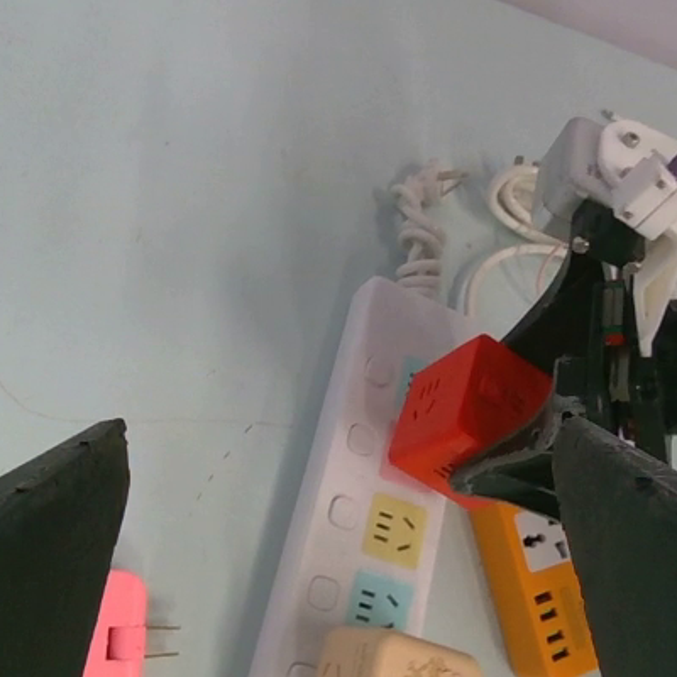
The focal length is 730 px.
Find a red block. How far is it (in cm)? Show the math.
Location: (478, 391)
Edge pixels: (427, 484), (502, 346)
Apparent size = √((502 - 427)² + (484 - 346)²) = 157 px
Real size ≈ 7.9 cm
Distance = focal length × real size / apparent size = 730 × 7.9 / 157 = 36.7 cm
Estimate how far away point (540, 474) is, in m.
0.319
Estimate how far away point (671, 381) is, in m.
0.277
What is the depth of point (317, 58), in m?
0.517
